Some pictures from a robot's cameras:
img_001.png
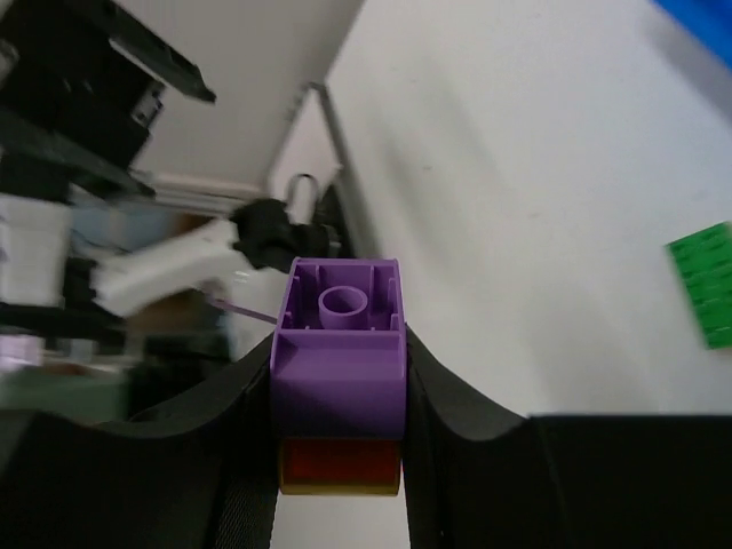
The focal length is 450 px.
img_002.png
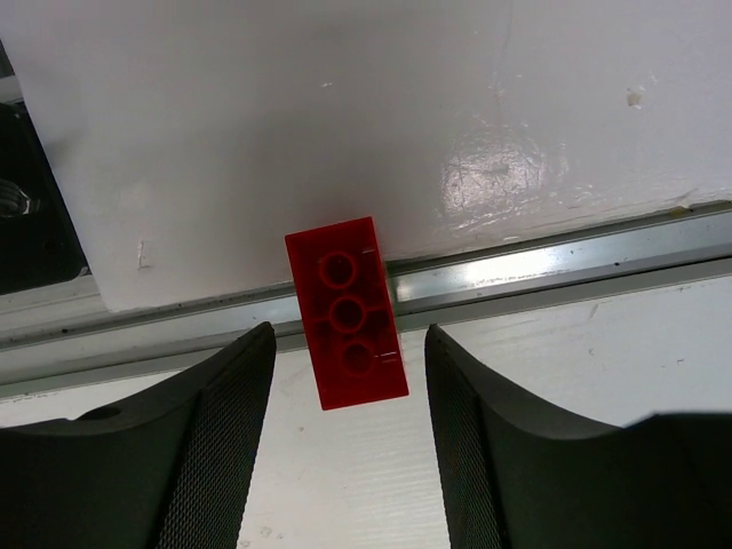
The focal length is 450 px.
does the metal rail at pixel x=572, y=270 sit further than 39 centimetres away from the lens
no
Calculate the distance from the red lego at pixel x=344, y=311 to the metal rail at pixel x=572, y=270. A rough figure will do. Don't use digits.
ten centimetres
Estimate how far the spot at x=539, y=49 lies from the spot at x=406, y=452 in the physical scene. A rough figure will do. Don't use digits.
eighteen centimetres
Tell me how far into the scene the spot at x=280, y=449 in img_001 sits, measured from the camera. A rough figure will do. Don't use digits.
eleven centimetres
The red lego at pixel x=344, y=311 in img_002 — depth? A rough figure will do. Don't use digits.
sixteen centimetres
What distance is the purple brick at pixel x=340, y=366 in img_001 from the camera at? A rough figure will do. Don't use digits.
ten centimetres
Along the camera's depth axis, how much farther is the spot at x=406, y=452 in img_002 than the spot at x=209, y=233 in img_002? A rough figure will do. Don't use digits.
three centimetres
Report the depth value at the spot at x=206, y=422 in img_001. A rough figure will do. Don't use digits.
seven centimetres
